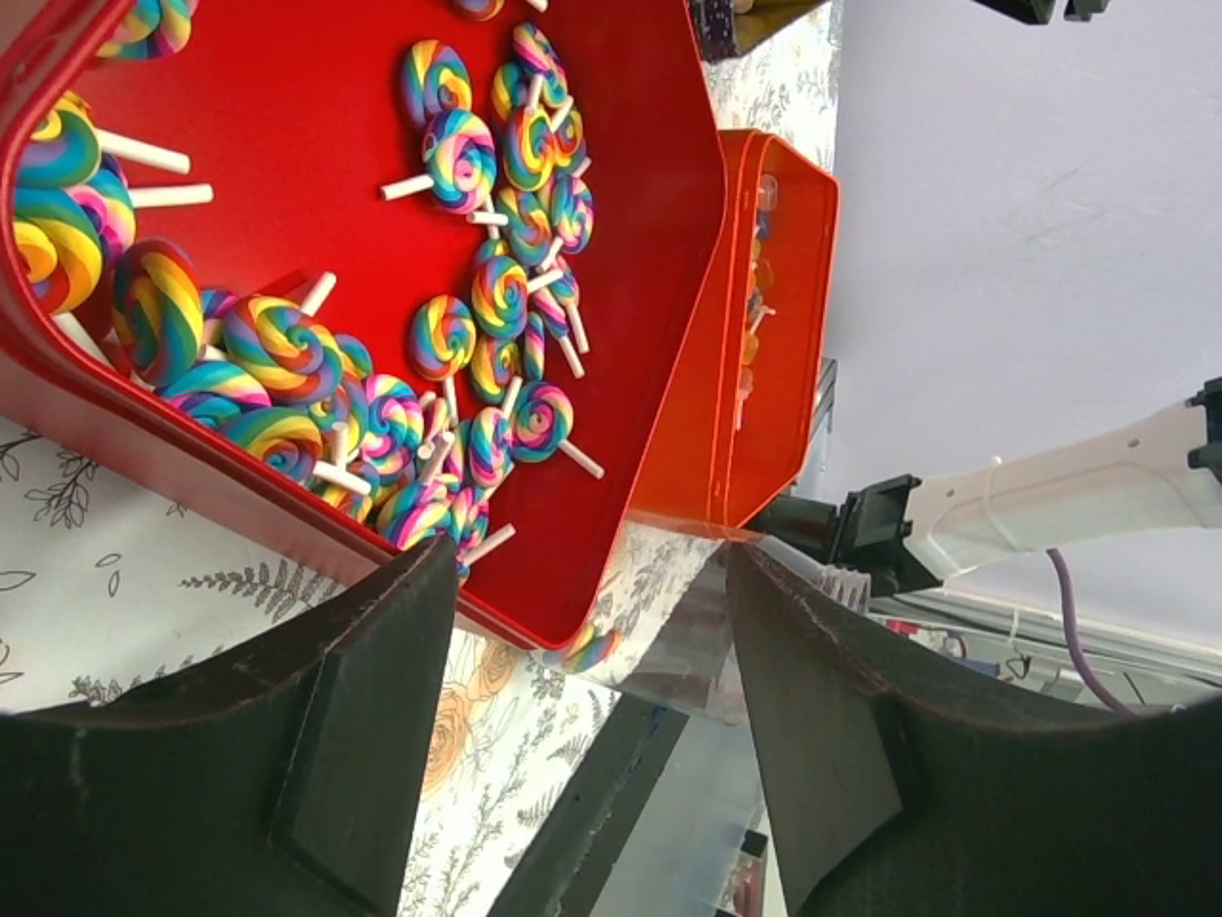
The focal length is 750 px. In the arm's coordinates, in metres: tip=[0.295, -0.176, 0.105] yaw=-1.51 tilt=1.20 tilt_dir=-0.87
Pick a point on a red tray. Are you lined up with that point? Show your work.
Red tray: pixel (277, 96)
Where the gripper would land, going straight down: (342, 505)
Gap right in the image ≈ 0.009 m (measured in the arm's xy plane; from this camera angle, the point appears left of the landing spot)
Gap up in the image ≈ 0.092 m
Image right, in the arm's axes = (cos(yaw), sin(yaw)) = (cos(-1.51), sin(-1.51)) = (0.061, -0.998)
Image up, in the arm's axes = (-sin(yaw), cos(yaw)) = (0.998, 0.061)
Move = gap right × image right + gap up × image up = 0.009 × (0.061, -0.998) + 0.092 × (0.998, 0.061) = (0.092, -0.003) m
Target = tip + move = (0.295, -0.176) + (0.092, -0.003) = (0.387, -0.179) m
Distance to move = √(0.092² + (-0.003)²) = 0.092 m
Lined up (within 0.02 m)? 0.092 ≥ 0.02, so no
